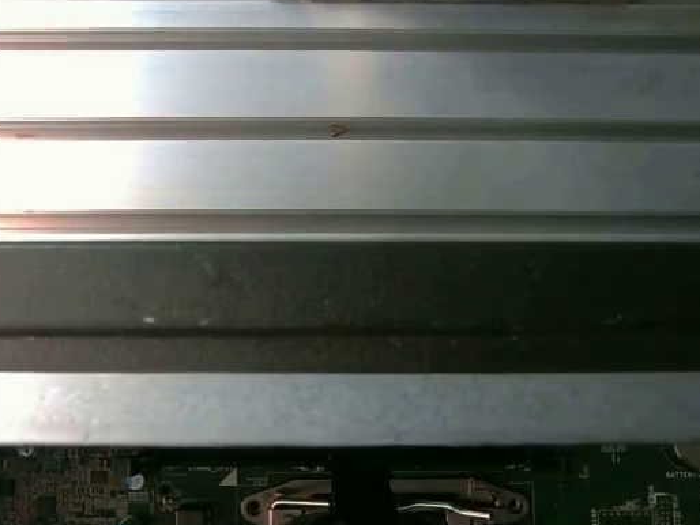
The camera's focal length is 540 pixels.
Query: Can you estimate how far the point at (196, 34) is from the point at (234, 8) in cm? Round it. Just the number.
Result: 2
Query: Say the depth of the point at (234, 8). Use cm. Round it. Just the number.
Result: 24
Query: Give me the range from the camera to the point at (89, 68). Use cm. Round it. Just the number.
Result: 23
